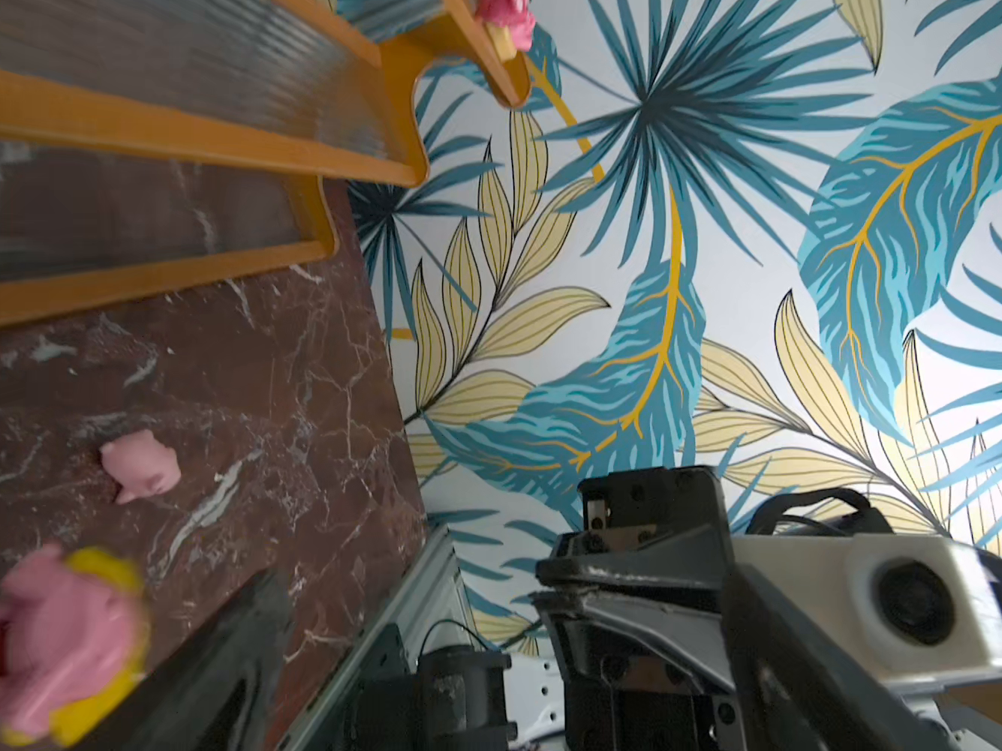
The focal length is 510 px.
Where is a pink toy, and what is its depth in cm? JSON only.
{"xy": [142, 464], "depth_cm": 32.1}
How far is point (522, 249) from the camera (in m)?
0.757
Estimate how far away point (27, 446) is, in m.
0.284
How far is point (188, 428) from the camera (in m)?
0.391
